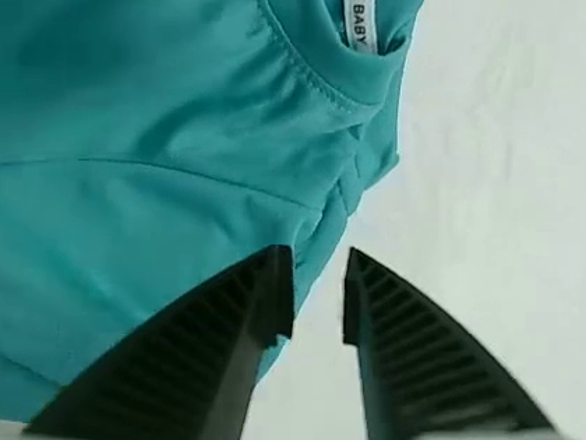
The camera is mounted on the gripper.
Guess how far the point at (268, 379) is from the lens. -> 9.6 inches.
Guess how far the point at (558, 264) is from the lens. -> 9.7 inches.
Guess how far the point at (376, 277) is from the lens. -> 4.9 inches.
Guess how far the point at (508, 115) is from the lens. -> 9.3 inches.
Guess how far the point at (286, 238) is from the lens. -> 9.2 inches.
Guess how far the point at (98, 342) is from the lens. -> 9.3 inches.
